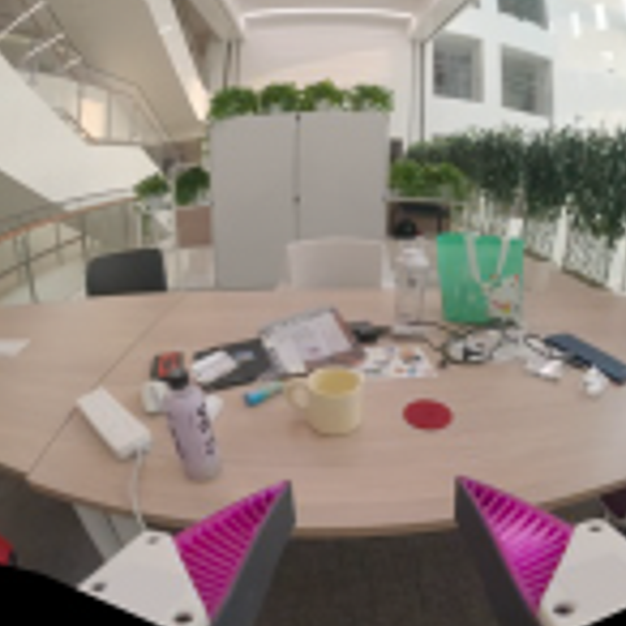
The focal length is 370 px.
How far from the camera would you say the surface at (538, 143) is? Answer: 314.2 centimetres.
Where in the image can you see a desk? It may not be in the frame, in which case answer not visible. Answer: (538, 435)
Length of the straight line joining the surface at (439, 83) and the surface at (203, 383)? Answer: 771.3 centimetres.
